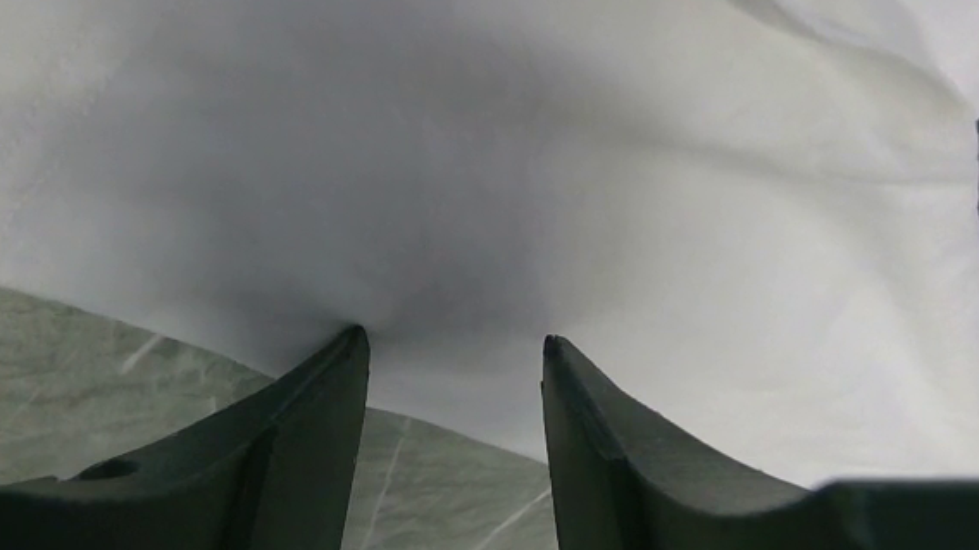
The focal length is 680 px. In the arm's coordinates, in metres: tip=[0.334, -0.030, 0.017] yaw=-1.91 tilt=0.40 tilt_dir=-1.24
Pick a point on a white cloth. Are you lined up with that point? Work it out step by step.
White cloth: at (447, 109)
Spot straight below the gripper: (441, 324)
Error right in the image ≈ 0.002 m
Error up in the image ≈ 0.054 m
Image right, in the arm's axes = (cos(yaw), sin(yaw)) = (cos(-1.91), sin(-1.91)) = (-0.333, -0.943)
Image up, in the arm's axes = (-sin(yaw), cos(yaw)) = (0.943, -0.333)
Move = error right × image right + error up × image up = 0.002 × (-0.333, -0.943) + 0.054 × (0.943, -0.333) = (0.050, -0.020) m
New position = tip + move = (0.334, -0.030) + (0.050, -0.020) = (0.384, -0.050) m
Length of the move = √(0.050² + (-0.020)²) = 0.054 m
Lined up (within 0.02 m)? 0.054 ≥ 0.02, so no
